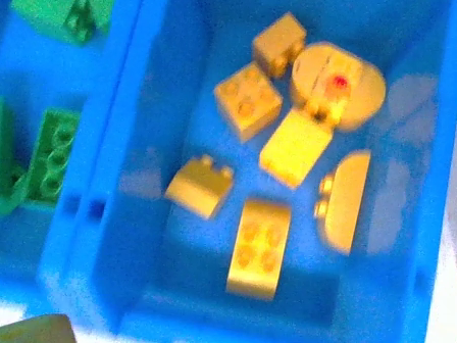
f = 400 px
**Estimate how far the square yellow lego at (296,145) sits to the left or right of the gripper tips. Answer in mm.**
Best guess: 20mm to the right.

**Report the distance the square yellow lego at (296,145) lies ahead of the fingertips along the gripper's heading. Answer in mm.**
169mm or so.

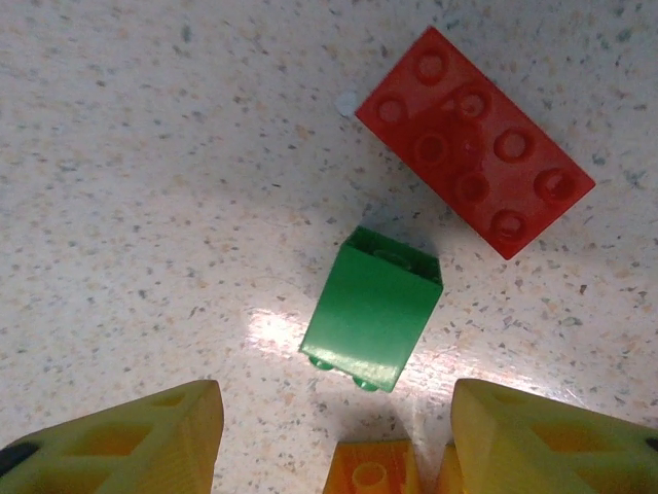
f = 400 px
**Estimate how far the green square brick at (382,290) sits to the left or right of the gripper tips. Answer in mm.**
Best guess: 14mm to the right.

**Report the distance the green square brick at (382,290) lies ahead of the fingertips along the gripper's heading. Answer in mm.**
32mm or so.

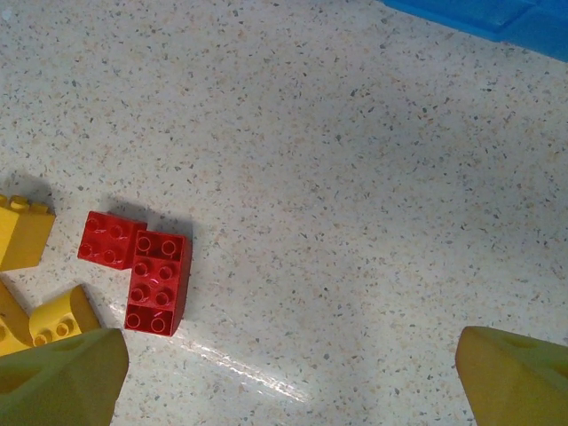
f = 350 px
**Estimate how far the curved yellow brick at (67,315) sits to the left or right of the gripper tips. Answer in mm.**
Best guess: 141mm to the left.

**Report the distance the curved yellow brick at (67,315) lies ahead of the fingertips along the gripper's heading. Answer in mm.**
100mm or so.

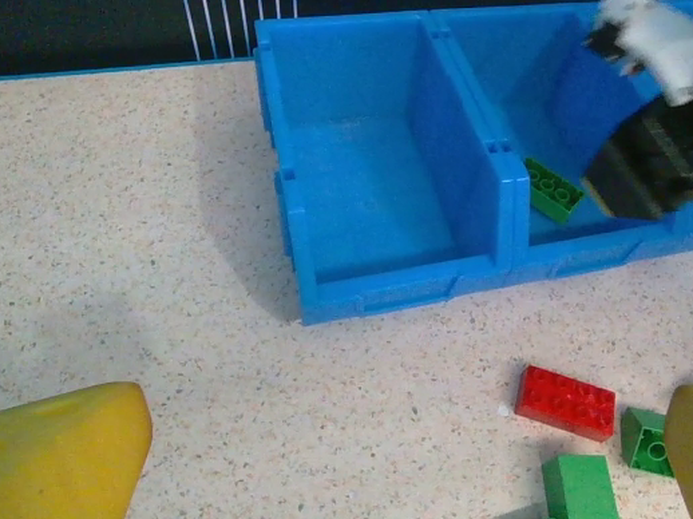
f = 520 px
**Estimate how far the red lego at (553,399) sits to the left or right of the gripper tips. Answer in mm.**
Best guess: 103mm to the right.

**Report the distance the red lego at (553,399) lies ahead of the fingertips along the gripper's heading. Answer in mm.**
199mm or so.

